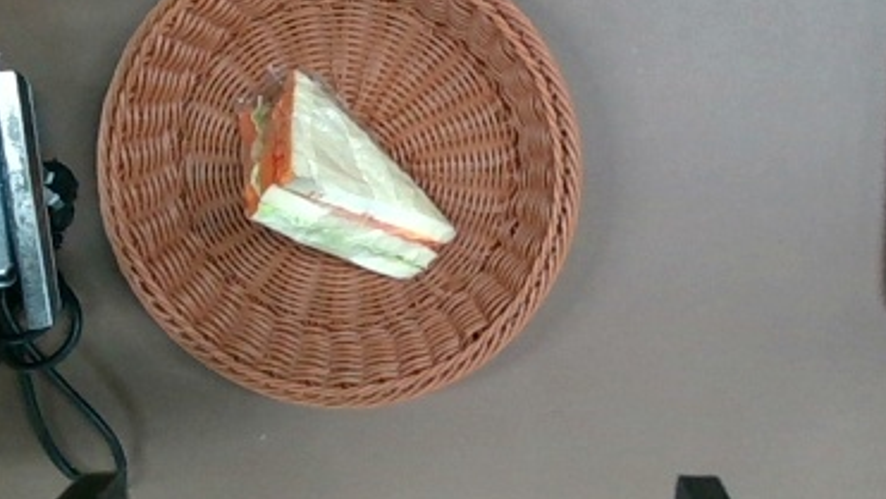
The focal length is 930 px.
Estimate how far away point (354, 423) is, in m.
0.64
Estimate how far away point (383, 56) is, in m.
0.59
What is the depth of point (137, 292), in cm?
56.8
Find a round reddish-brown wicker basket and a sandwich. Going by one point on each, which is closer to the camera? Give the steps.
Round reddish-brown wicker basket: at (185, 273), depth ≈ 59.0 cm
Sandwich: at (337, 180), depth ≈ 50.5 cm
Comparison: 50.5 < 59.0
Answer: sandwich
